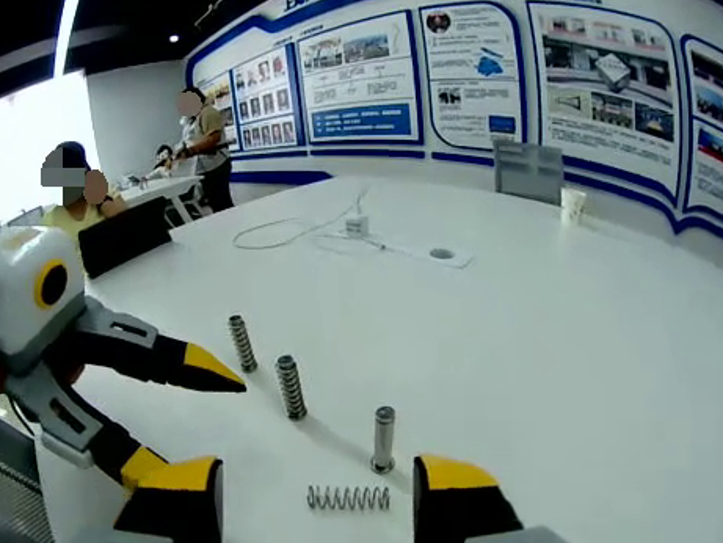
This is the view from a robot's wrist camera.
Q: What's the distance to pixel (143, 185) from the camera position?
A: 231.0 centimeters.
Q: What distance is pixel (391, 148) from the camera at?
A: 247.6 centimeters.
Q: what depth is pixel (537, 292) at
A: 40.9 centimeters.
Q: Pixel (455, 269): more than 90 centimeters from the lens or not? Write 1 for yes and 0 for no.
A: 0
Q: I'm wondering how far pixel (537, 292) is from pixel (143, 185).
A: 292.1 centimeters.
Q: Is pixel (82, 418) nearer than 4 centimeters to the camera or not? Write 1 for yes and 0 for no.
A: 0
